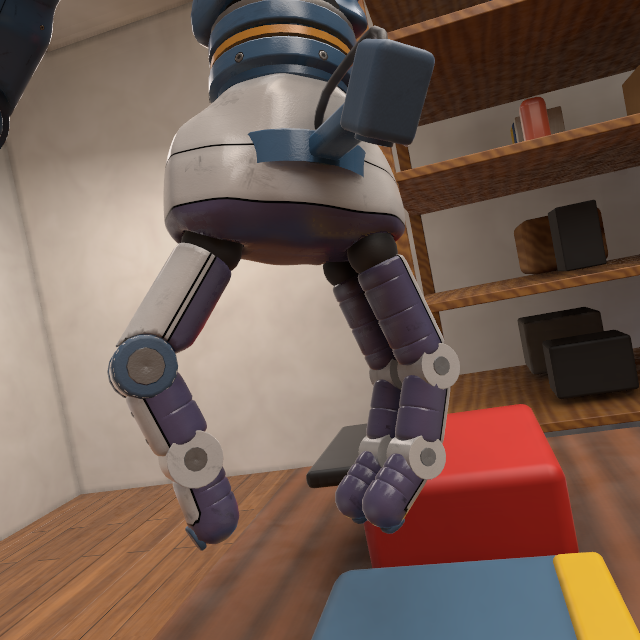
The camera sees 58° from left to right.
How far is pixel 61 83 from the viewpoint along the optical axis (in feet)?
12.641

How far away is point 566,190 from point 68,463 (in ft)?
11.969

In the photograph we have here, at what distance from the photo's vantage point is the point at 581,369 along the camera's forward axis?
1.878 meters

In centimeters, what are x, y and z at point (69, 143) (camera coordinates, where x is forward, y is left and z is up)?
(387.5, 168.3, 118.6)

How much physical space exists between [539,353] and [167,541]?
6.469ft

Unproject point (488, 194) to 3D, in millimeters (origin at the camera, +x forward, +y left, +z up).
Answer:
(2550, -745, 555)

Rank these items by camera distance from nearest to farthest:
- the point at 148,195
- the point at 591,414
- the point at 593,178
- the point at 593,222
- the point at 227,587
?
the point at 227,587 < the point at 591,414 < the point at 593,222 < the point at 593,178 < the point at 148,195

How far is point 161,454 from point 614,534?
1.185 feet

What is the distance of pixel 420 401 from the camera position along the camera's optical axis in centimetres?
21.3

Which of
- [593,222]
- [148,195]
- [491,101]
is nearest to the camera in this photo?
[593,222]

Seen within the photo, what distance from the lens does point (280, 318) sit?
3622mm

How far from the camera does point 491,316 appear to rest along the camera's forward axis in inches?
130.62

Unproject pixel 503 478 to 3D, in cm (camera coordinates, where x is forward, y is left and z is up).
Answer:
(35.2, -11.2, -9.7)

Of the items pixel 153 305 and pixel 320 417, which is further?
pixel 320 417

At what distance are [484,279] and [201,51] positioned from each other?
7.342ft

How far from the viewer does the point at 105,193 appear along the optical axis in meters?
3.842

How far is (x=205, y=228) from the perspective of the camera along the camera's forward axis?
0.639 ft

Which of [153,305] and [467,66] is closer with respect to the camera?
[153,305]

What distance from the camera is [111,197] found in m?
3.834

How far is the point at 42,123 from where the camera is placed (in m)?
3.912

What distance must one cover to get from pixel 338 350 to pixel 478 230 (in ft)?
3.564

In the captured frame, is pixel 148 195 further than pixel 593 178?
Yes

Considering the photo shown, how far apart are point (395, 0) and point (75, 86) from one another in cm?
238.4
